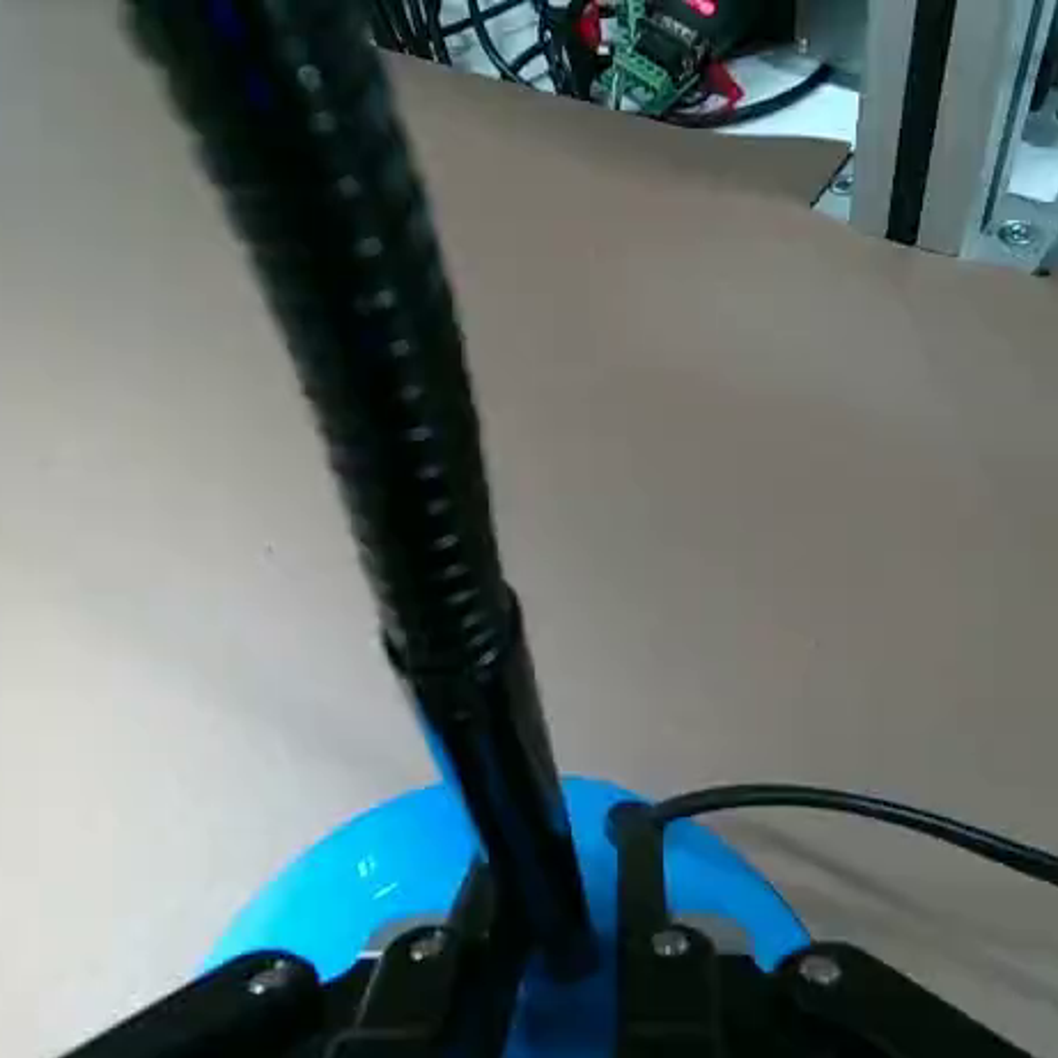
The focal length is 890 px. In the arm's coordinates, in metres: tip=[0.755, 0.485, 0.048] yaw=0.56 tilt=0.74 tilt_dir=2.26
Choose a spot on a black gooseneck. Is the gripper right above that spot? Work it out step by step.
Black gooseneck: pixel (386, 416)
Going straight down, the gripper lands at: (580, 865)
Offset right in the image ≈ 0.007 m, ignoring height (the point only appears left of the landing spot because of the viewpoint)
Offset up in the image ≈ -0.004 m
Image right, in the arm's axes = (cos(yaw), sin(yaw)) = (cos(0.56), sin(0.56)) = (0.847, 0.531)
Image up, in the arm's axes = (-sin(yaw), cos(yaw)) = (-0.531, 0.847)
Move = offset right × image right + offset up × image up = 0.007 × (0.847, 0.531) + (-0.004) × (-0.531, 0.847) = (0.008, 0.000) m
New position = tip + move = (0.755, 0.485) + (0.008, 0.000) = (0.763, 0.485) m
Distance to move = √(0.008² + 0.000²) = 0.008 m
Lined up (within 0.02 m)? 0.008 < 0.02, so yes
